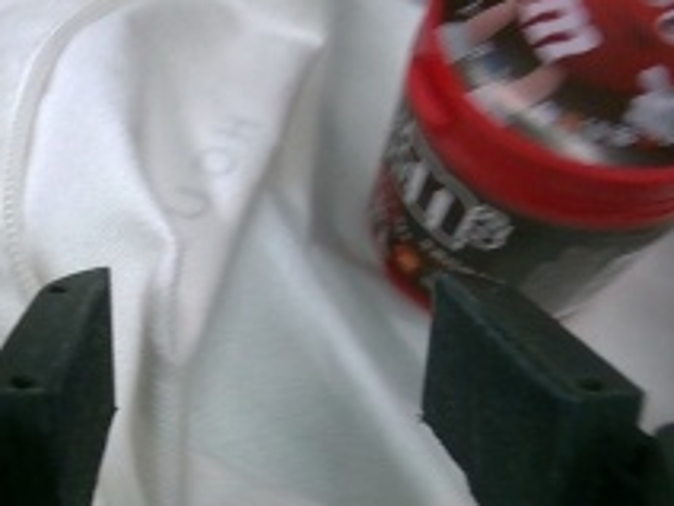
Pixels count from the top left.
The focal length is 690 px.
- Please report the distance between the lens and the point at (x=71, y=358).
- 7.4 centimetres
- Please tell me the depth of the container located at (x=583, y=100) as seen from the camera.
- 12.5 centimetres
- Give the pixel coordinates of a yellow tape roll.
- This photo doesn't show any yellow tape roll.
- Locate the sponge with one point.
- I can't tell, because I don't see any sponge.
